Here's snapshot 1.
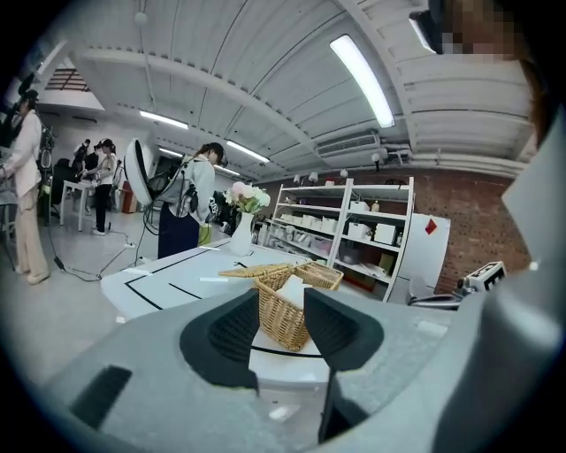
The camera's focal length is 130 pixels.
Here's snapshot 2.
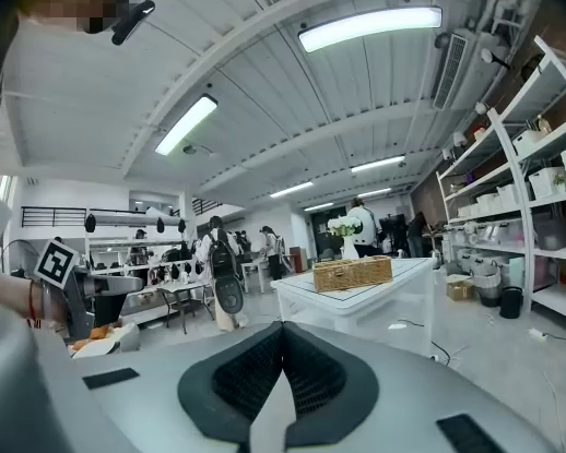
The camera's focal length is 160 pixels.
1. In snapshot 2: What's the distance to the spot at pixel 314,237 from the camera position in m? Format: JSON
{"result_m": 5.77}
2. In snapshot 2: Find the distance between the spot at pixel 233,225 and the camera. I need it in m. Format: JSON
{"result_m": 5.94}
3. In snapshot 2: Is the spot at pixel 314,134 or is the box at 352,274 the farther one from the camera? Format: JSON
{"result": "spot at pixel 314,134"}
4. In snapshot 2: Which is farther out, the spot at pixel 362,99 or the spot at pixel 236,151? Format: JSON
{"result": "spot at pixel 236,151"}
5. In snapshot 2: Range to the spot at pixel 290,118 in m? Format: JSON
{"result_m": 2.39}
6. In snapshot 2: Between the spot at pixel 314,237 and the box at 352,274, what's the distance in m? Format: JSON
{"result_m": 5.27}
